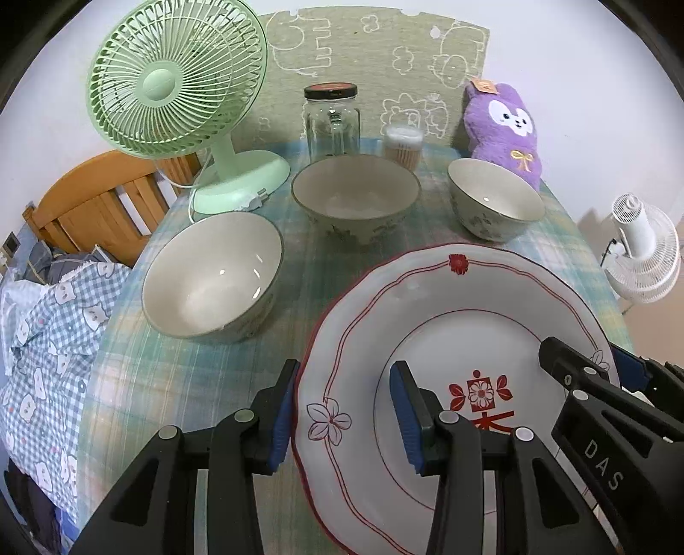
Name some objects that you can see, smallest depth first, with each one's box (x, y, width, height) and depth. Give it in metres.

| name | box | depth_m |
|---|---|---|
| blue checkered cloth | [77, 145, 554, 410] | 0.195 |
| white ceramic bowl | [142, 212, 141, 130] | 0.222 |
| glass jar | [304, 82, 56, 81] | 0.275 |
| white ceramic bowl | [292, 155, 129, 89] | 0.278 |
| white ceramic bowl | [448, 158, 97, 84] | 0.280 |
| purple plush toy | [464, 82, 78, 109] | 0.283 |
| small clear plastic container | [383, 125, 41, 47] | 0.307 |

